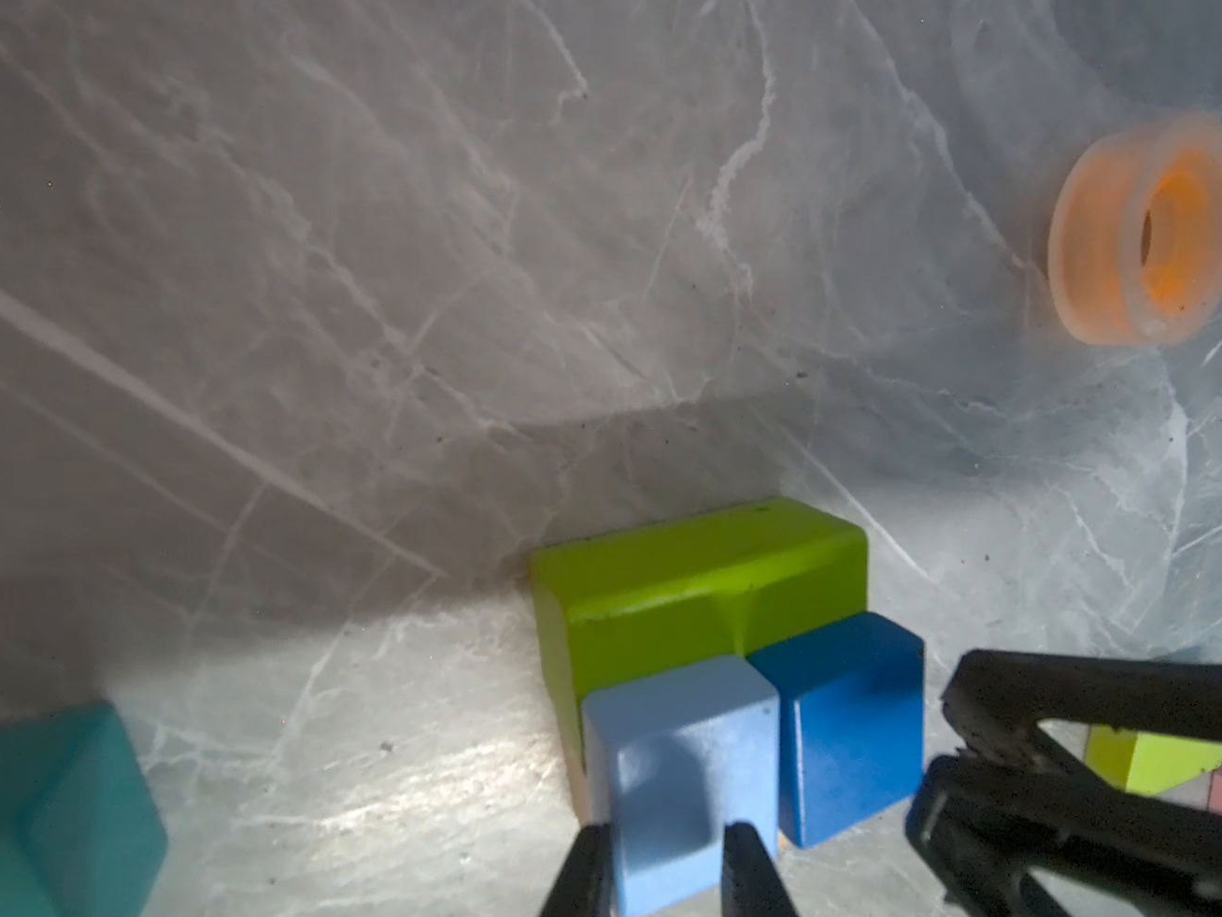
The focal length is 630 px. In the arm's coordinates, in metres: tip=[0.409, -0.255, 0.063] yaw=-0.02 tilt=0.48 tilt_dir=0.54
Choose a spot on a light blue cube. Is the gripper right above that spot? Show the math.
Light blue cube: pixel (682, 733)
Where the gripper would land: (656, 852)
Offset right in the image ~ 0.005 m
Offset up in the image ~ 0.018 m
Image right, in the arm's axes = (cos(yaw), sin(yaw)) = (cos(-0.02), sin(-0.02)) = (1.000, -0.020)
Image up, in the arm's axes = (-sin(yaw), cos(yaw)) = (0.020, 1.000)
Move = offset right * image right + offset up * image up = 0.005 * (1.000, -0.020) + 0.018 * (0.020, 1.000) = (0.005, 0.018) m
Target = tip + move = (0.409, -0.255) + (0.005, 0.018) = (0.414, -0.237) m
Length of the move = sqrt(0.005**2 + 0.018**2) = 0.019 m
Lined up (within 0.02 m)? 0.019 < 0.02, so yes
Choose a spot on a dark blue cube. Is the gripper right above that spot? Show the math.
Dark blue cube: pixel (844, 674)
Where the gripper would land: (656, 852)
Offset right in the image ~ 0.035 m
Offset up in the image ~ 0.021 m
Image right, in the arm's axes = (cos(yaw), sin(yaw)) = (cos(-0.02), sin(-0.02)) = (1.000, -0.020)
Image up, in the arm's axes = (-sin(yaw), cos(yaw)) = (0.020, 1.000)
Move = offset right * image right + offset up * image up = 0.035 * (1.000, -0.020) + 0.021 * (0.020, 1.000) = (0.035, 0.020) m
Target = tip + move = (0.409, -0.255) + (0.035, 0.020) = (0.444, -0.235) m
Length of the move = sqrt(0.035**2 + 0.020**2) = 0.040 m
Lined up (within 0.02 m)? 0.040 >= 0.02, so no
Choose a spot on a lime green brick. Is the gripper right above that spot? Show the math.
Lime green brick: pixel (663, 596)
Where the gripper would land: (656, 852)
Offset right in the image ~ 0.008 m
Offset up in the image ~ 0.033 m
Image right, in the arm's axes = (cos(yaw), sin(yaw)) = (cos(-0.02), sin(-0.02)) = (1.000, -0.020)
Image up, in the arm's axes = (-sin(yaw), cos(yaw)) = (0.020, 1.000)
Move = offset right * image right + offset up * image up = 0.008 * (1.000, -0.020) + 0.033 * (0.020, 1.000) = (0.009, 0.033) m
Target = tip + move = (0.409, -0.255) + (0.009, 0.033) = (0.418, -0.222) m
Length of the move = sqrt(0.009**2 + 0.033**2) = 0.034 m
Lined up (within 0.02 m)? 0.034 >= 0.02, so no
